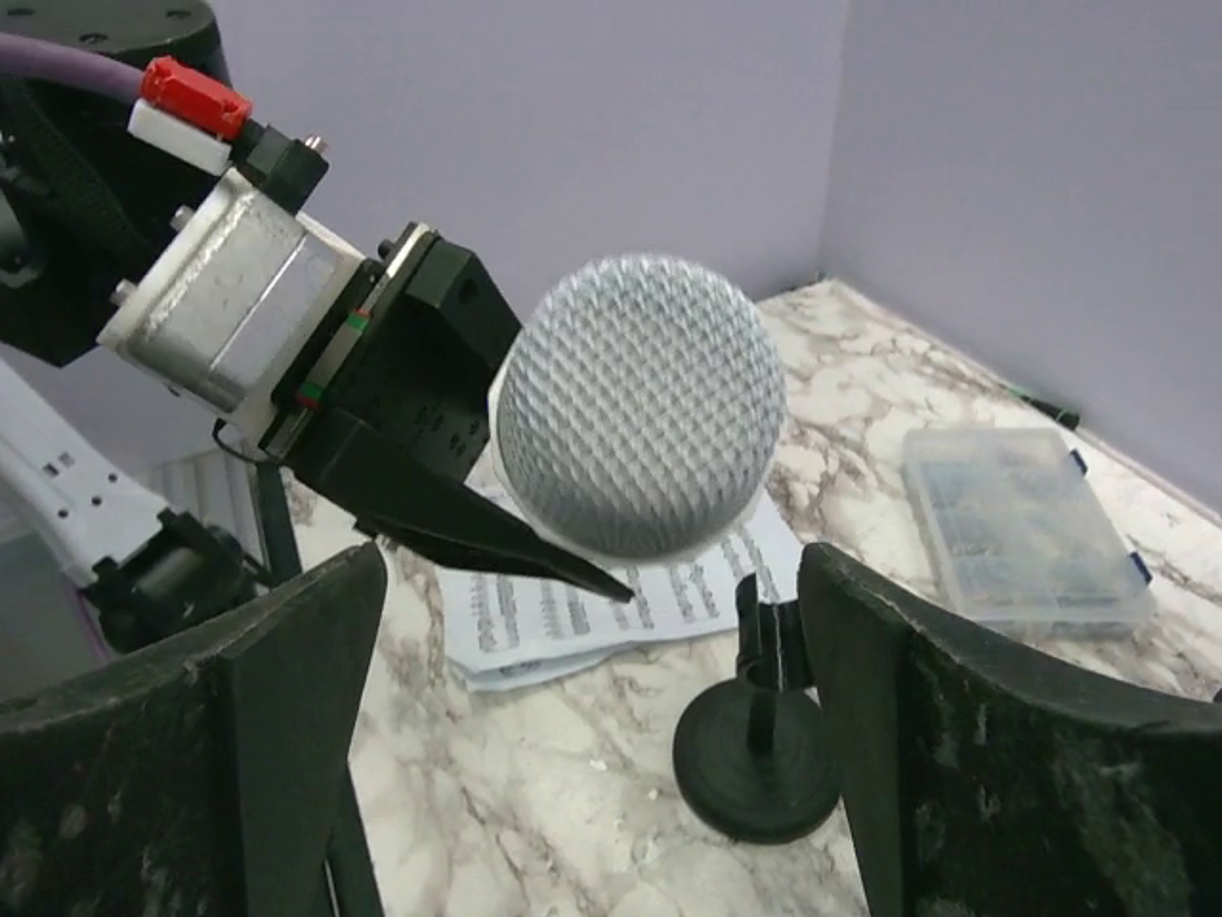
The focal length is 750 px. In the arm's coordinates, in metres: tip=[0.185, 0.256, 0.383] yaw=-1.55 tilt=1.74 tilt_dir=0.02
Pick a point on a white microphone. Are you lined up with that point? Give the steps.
White microphone: at (638, 392)
Spot straight below the gripper: (587, 562)
Gap right in the image ≈ 0.012 m
Gap up in the image ≈ -0.004 m
Image right, in the arm's axes = (cos(yaw), sin(yaw)) = (cos(-1.55), sin(-1.55)) = (0.021, -1.000)
Image up, in the arm's axes = (-sin(yaw), cos(yaw)) = (1.000, 0.021)
Move = gap right * image right + gap up * image up = 0.012 * (0.021, -1.000) + (-0.004) * (1.000, 0.021) = (-0.004, -0.012) m
Goal = tip + move = (0.185, 0.256) + (-0.004, -0.012) = (0.181, 0.244) m
Length of the move = sqrt((-0.004)^2 + (-0.012)^2) = 0.013 m
Lined up (within 0.02 m)? 0.013 < 0.02, so yes
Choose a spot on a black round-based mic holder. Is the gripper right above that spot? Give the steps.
Black round-based mic holder: at (757, 774)
Spot straight below the gripper: (587, 562)
Gap right in the image ≈ 0.077 m
Gap up in the image ≈ 0.134 m (measured parallel to the ground, though from here the point appears below the landing spot)
Image right, in the arm's axes = (cos(yaw), sin(yaw)) = (cos(-1.55), sin(-1.55)) = (0.021, -1.000)
Image up, in the arm's axes = (-sin(yaw), cos(yaw)) = (1.000, 0.021)
Move = gap right * image right + gap up * image up = 0.077 * (0.021, -1.000) + 0.134 * (1.000, 0.021) = (0.136, -0.074) m
Goal = tip + move = (0.185, 0.256) + (0.136, -0.074) = (0.321, 0.182) m
Length of the move = sqrt(0.136^2 + (-0.074)^2) = 0.155 m
Lined up (within 0.02 m)? 0.155 >= 0.02, so no
